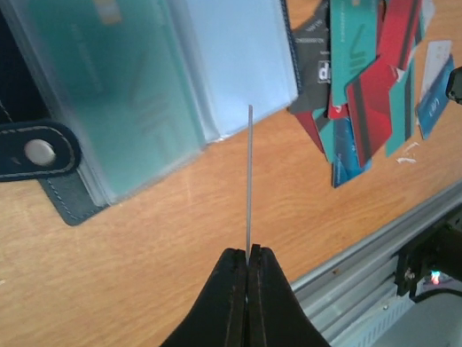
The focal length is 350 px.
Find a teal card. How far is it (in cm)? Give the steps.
Location: (116, 77)
Opposite edges: (59, 101), (183, 67)
Span in pixels = √((183 − 59)² + (101 − 67)²) = 129 px
Physical span ≈ 5.6 cm
Distance = focal length × physical span / span in pixels = 350 × 5.6 / 129 = 15.2 cm
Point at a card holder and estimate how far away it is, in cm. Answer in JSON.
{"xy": [18, 139], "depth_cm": 11.4}
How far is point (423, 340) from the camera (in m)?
0.570
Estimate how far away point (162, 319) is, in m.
0.211
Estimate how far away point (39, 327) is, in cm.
16.3
